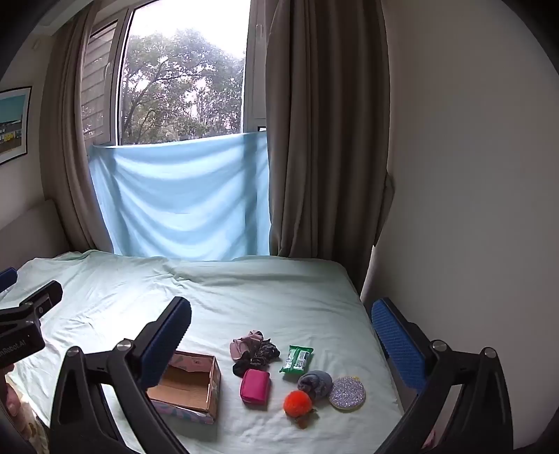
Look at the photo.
nearest to cam (pixel <183, 220>|pixel <246, 81>):
pixel <246, 81>
d(the bed at <245, 290>, pixel <268, 86>):
33.4 inches
further back: pixel <145, 344> or pixel <166, 262>:
pixel <166, 262>
distance from pixel <166, 262> to pixel <246, 81>:
39.6 inches
depth at the bed at <245, 290>:
33.6 inches
